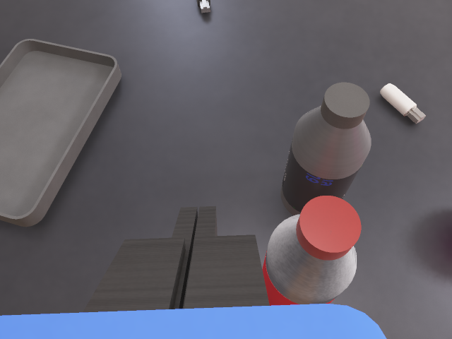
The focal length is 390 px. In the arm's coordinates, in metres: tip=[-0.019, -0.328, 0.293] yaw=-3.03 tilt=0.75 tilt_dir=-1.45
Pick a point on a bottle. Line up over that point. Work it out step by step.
Bottle: at (313, 253)
Spot straight below the gripper: (219, 319)
Offset right in the picture: about 0.052 m
Offset up in the picture: about 0.006 m
Picture right, in the arm's axes = (cos(yaw), sin(yaw)) = (cos(-3.03), sin(-3.03)) = (-0.994, -0.111)
Picture up, in the arm's axes = (-sin(yaw), cos(yaw)) = (0.111, -0.994)
Move = offset right * picture right + offset up * picture up = 0.052 * (-0.994, -0.111) + 0.006 * (0.111, -0.994) = (-0.051, -0.012) m
Goal = tip + move = (-0.019, -0.328) + (-0.051, -0.012) = (-0.070, -0.340) m
Length of the move = sqrt((-0.051)^2 + (-0.012)^2) = 0.052 m
Lined up before the move (within 0.02 m)? 0.052 >= 0.02, so no
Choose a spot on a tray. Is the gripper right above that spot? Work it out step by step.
Tray: at (46, 121)
Spot straight below the gripper: (219, 319)
Offset right in the picture: about -0.188 m
Offset up in the picture: about 0.215 m
Picture right, in the arm's axes = (cos(yaw), sin(yaw)) = (cos(-3.03), sin(-3.03)) = (-0.994, -0.111)
Picture up, in the arm's axes = (-sin(yaw), cos(yaw)) = (0.111, -0.994)
Move = offset right * picture right + offset up * picture up = -0.188 * (-0.994, -0.111) + 0.215 * (0.111, -0.994) = (0.211, -0.193) m
Goal = tip + move = (-0.019, -0.328) + (0.211, -0.193) = (0.192, -0.521) m
Length of the move = sqrt(0.211^2 + (-0.193)^2) = 0.286 m
Lined up (within 0.02 m)? 0.286 >= 0.02, so no
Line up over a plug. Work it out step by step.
Plug: at (402, 102)
Spot straight below the gripper: (219, 319)
Offset right in the picture: about 0.204 m
Offset up in the picture: about 0.215 m
Picture right, in the arm's axes = (cos(yaw), sin(yaw)) = (cos(-3.03), sin(-3.03)) = (-0.994, -0.111)
Picture up, in the arm's axes = (-sin(yaw), cos(yaw)) = (0.111, -0.994)
Move = offset right * picture right + offset up * picture up = 0.204 * (-0.994, -0.111) + 0.215 * (0.111, -0.994) = (-0.179, -0.236) m
Goal = tip + move = (-0.019, -0.328) + (-0.179, -0.236) = (-0.198, -0.564) m
Length of the move = sqrt((-0.179)^2 + (-0.236)^2) = 0.296 m
Lined up before the move (within 0.02 m)? 0.296 >= 0.02, so no
